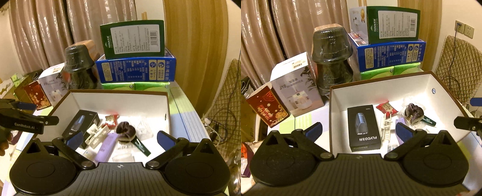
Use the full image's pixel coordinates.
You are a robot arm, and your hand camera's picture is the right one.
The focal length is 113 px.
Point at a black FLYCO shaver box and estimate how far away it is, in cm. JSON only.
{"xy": [364, 128], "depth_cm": 28.7}
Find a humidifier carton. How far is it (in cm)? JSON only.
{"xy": [296, 84], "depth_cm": 30.7}
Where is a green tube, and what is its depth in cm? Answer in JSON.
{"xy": [429, 120], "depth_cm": 30.2}
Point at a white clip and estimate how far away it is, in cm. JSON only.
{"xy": [386, 125], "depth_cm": 29.1}
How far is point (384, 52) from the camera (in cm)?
35.1
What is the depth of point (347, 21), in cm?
105.9
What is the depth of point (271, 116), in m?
0.32
